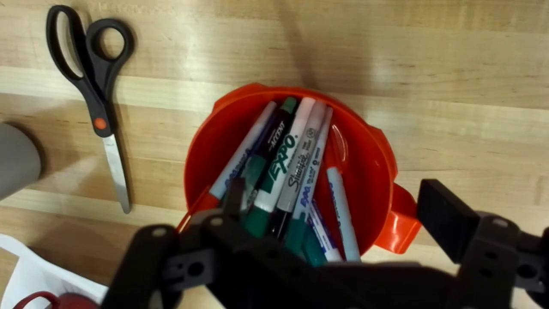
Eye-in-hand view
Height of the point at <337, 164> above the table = 4 cm
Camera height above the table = 26 cm
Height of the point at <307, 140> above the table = 5 cm
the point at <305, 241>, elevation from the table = 8 cm
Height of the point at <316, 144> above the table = 4 cm
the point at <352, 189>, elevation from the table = 5 cm
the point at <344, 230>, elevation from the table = 8 cm
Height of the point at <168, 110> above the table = 0 cm
